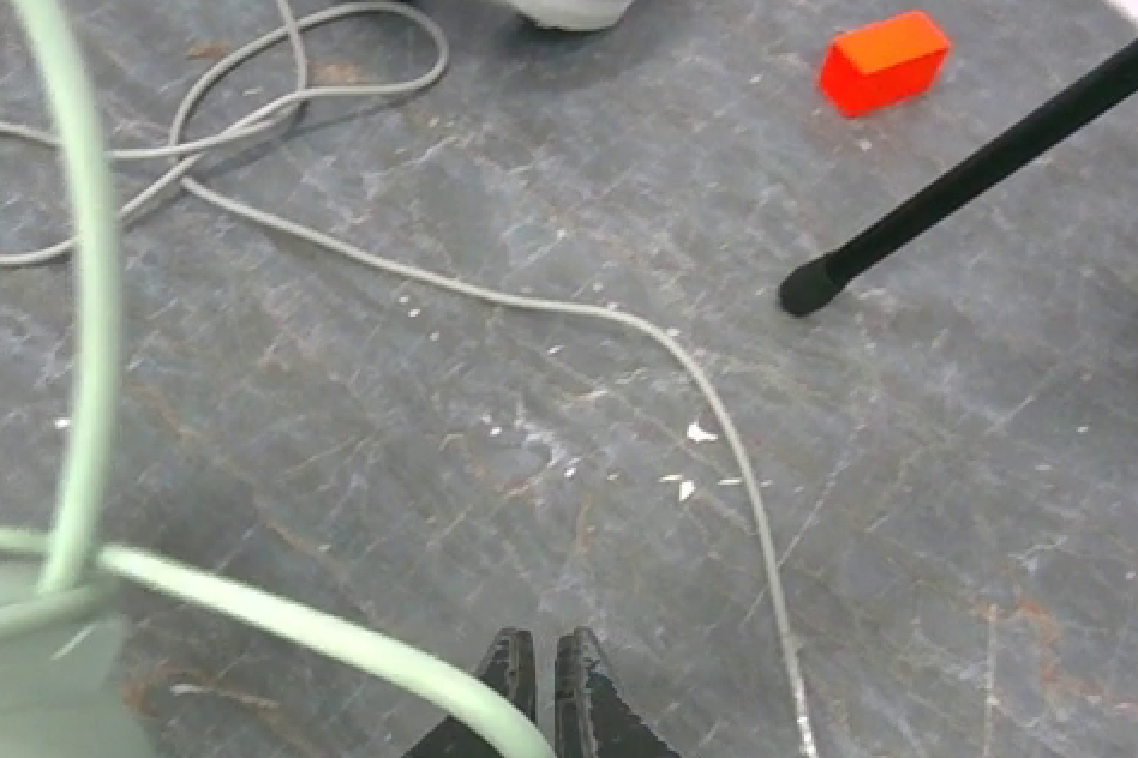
Input: What sign is the small red block near (884, 61)'s horizontal offset from centre if rightward counts as positive, negative or positive?
Output: positive
Input: In the picture, is moving to the small red block near (884, 61) from the centre a move away from or towards the right edge?
Output: towards
